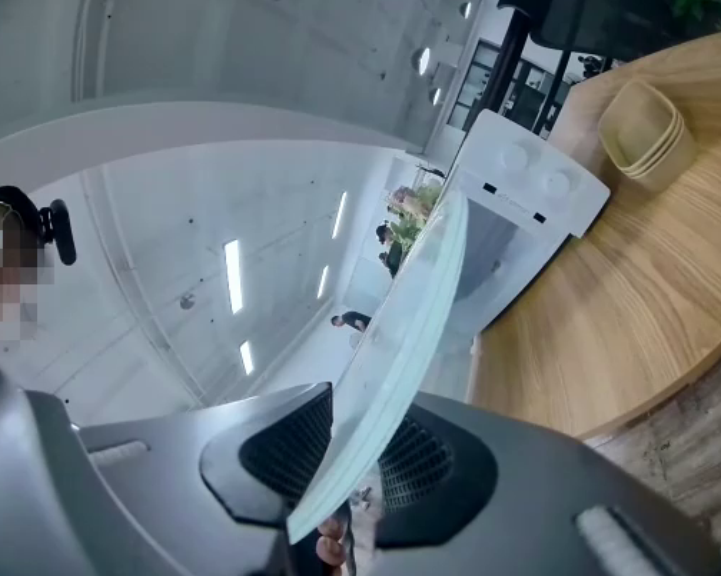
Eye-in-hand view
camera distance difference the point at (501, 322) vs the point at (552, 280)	12cm.
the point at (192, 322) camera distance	295cm.
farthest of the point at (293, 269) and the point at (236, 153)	The point at (293, 269).
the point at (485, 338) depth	48cm.
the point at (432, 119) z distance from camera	480cm.
